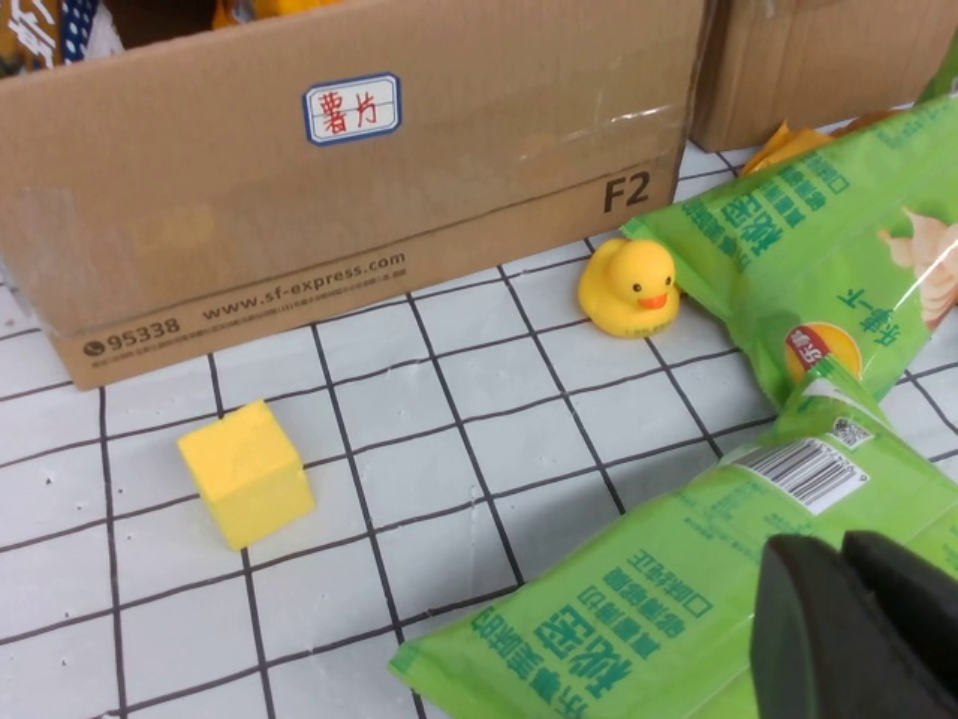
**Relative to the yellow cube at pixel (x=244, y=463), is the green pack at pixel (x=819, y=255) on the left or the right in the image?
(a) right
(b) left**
a

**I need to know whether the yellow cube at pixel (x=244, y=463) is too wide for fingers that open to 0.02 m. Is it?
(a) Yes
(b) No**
a

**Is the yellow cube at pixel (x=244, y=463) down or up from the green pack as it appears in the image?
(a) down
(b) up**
a

